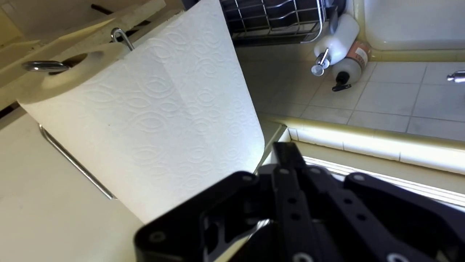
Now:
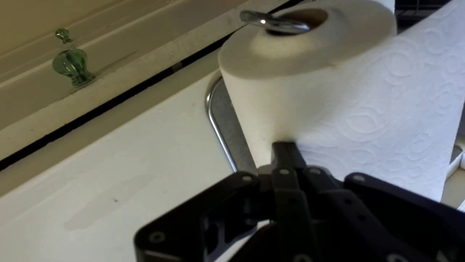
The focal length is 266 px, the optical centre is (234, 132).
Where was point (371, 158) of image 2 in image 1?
[140, 135]
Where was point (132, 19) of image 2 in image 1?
out of view
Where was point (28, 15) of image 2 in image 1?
out of view
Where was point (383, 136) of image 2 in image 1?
[141, 120]
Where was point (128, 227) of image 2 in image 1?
out of view
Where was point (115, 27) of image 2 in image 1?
out of view
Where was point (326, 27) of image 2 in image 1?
[82, 63]
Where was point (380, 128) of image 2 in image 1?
[135, 116]
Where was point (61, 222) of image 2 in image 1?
out of view
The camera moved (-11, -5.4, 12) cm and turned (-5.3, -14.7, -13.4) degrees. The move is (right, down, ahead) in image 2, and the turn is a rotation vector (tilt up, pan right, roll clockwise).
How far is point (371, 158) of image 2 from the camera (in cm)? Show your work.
Same point in image 1: (140, 135)
Lens distortion: small
Corrected for the turn = (140, 135) rotated by (5.3, 14.7, 13.4) degrees = (216, 98)
Disparity in x = 216 - 371 = -155 px
Pixels from centre = 216 - 234 = -18 px
Depth = (focal length * move right - pixels from centre * move ahead) / disparity = (266 * (-11) - (-18) * 12) / (-155) = (-2926 - (-216)) / (-155) = -2710 / (-155) = 17.5 cm
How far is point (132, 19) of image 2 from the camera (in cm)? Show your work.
Same point in image 1: out of view, so can't triangulate
Estimated depth ~ 58.7 cm
